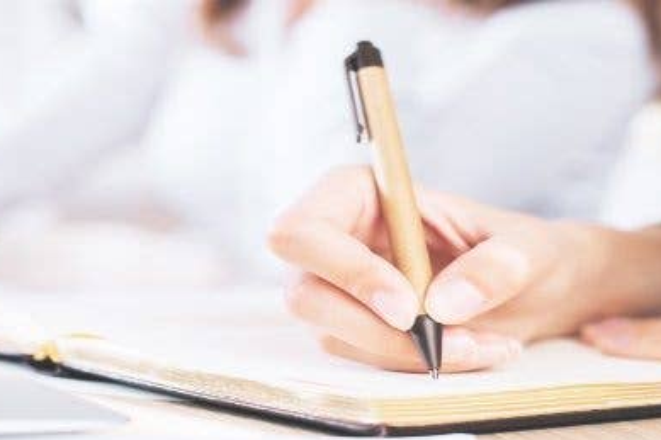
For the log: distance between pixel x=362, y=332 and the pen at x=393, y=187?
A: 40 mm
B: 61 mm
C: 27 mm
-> B
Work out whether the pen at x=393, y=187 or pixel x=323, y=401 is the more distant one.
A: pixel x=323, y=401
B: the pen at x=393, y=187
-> B
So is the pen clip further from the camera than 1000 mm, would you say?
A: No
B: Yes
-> A
